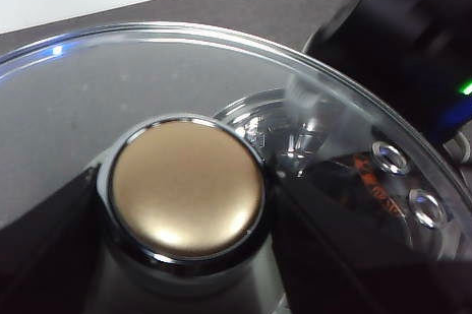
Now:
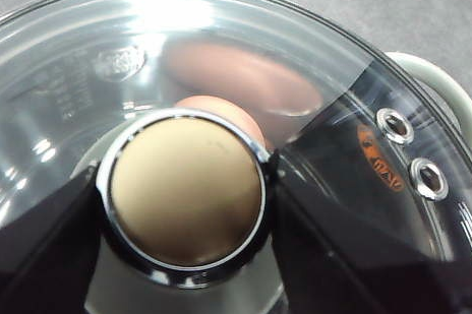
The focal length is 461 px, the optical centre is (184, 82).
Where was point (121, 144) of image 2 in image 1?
moved
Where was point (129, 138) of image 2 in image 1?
moved
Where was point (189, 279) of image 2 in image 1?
moved
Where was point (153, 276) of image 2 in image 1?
moved
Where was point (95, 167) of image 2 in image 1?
on the gripper
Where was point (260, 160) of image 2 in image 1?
on the gripper
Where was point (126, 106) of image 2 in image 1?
[290, 138]
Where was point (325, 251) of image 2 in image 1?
on the gripper
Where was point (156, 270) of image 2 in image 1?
moved
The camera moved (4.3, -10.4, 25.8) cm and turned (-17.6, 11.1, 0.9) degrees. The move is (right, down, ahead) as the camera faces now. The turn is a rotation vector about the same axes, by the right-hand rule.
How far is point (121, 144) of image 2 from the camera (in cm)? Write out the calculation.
In image 1: it moved, so can't triangulate
Estimated depth ≈ 11.6 cm
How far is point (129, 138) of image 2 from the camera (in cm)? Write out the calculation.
In image 1: it moved, so can't triangulate
Estimated depth ≈ 11.7 cm
